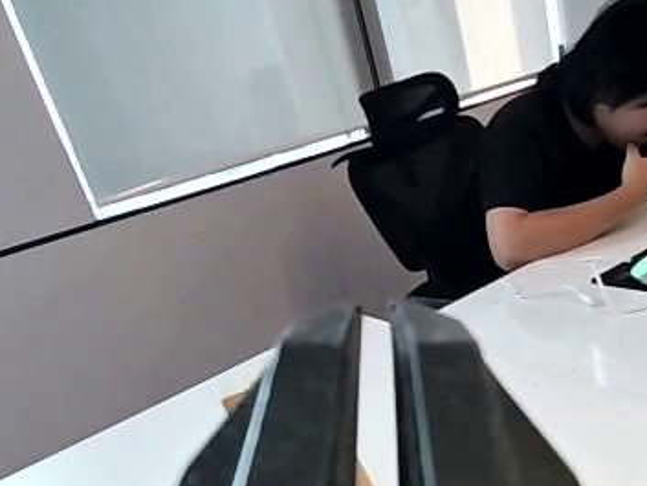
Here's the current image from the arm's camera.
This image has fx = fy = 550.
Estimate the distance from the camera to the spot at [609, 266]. 26.8 in
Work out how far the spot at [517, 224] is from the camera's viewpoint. 33.0 in
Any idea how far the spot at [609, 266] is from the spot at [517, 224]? 7.1 in
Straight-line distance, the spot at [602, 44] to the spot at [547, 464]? 38.8 in
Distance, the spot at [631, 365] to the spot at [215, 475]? 19.8 in
